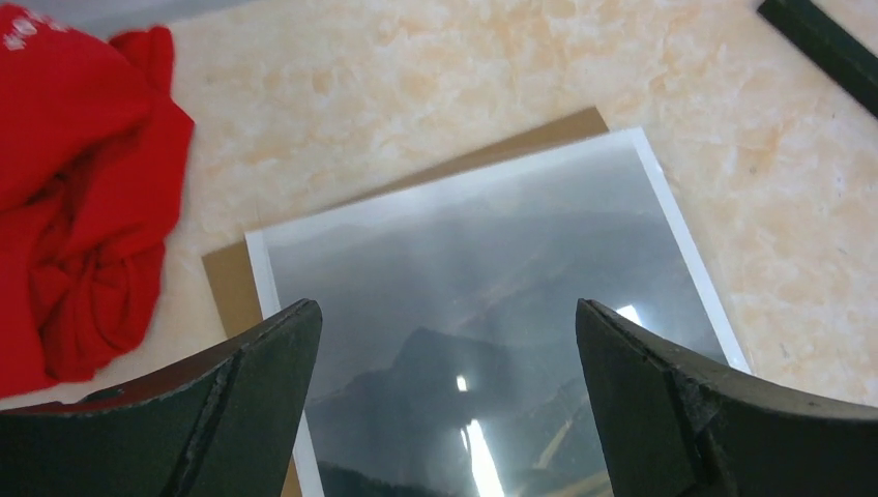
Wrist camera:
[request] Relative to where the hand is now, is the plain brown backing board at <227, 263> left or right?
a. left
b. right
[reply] a
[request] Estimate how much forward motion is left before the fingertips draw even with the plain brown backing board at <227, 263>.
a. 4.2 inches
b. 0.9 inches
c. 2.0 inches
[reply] a
